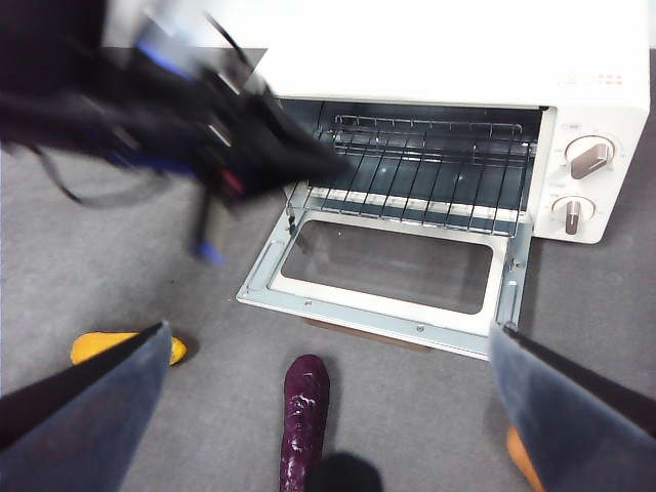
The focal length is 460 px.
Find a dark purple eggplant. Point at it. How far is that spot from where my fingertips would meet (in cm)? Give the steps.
Where the fingertips would meet: at (335, 333), depth: about 13.4 cm
Dark purple eggplant: at (305, 379), depth: about 44.6 cm
Ahead = object depth - fingertip depth = 44.6 - 13.4 = 31.2 cm
Right of the fingertips: about -2.9 cm
Down from the fingertips: about 10.5 cm
Distance = sqrt(ahead^2 + right^2 + down^2) = sqrt(31.2^2 + (-2.9)^2 + 10.5^2) = 33.0 cm
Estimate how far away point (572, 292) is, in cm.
48.3
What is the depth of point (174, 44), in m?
0.252
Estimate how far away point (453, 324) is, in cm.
44.8
